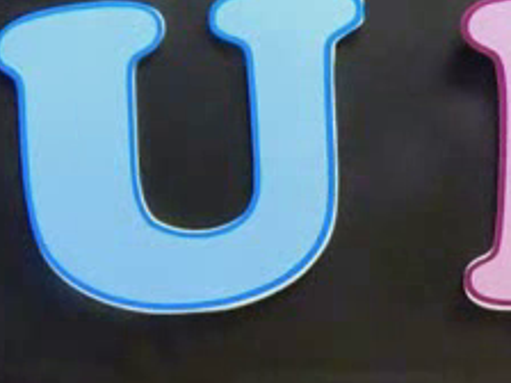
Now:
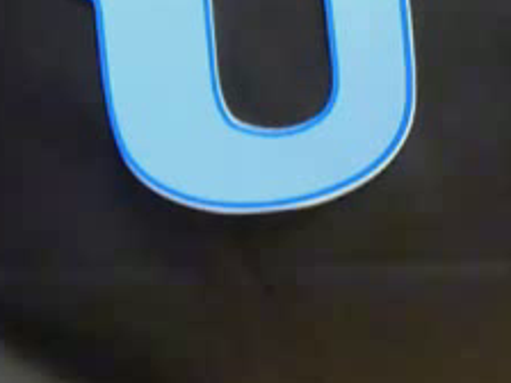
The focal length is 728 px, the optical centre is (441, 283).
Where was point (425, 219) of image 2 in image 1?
[343, 326]
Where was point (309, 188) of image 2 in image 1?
[227, 291]
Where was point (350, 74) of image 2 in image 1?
[272, 176]
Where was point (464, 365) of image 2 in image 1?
out of view
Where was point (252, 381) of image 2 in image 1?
out of view
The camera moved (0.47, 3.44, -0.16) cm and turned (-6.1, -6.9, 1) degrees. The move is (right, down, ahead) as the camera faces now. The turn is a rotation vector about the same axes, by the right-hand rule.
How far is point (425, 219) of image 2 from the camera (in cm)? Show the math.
Same point in image 1: (343, 326)
Lens distortion: too large to triangulate
Depth by eye ≈ 61.3 cm
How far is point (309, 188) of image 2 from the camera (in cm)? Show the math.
Same point in image 1: (227, 291)
Lens distortion: too large to triangulate
Depth by eye ≈ 59.4 cm
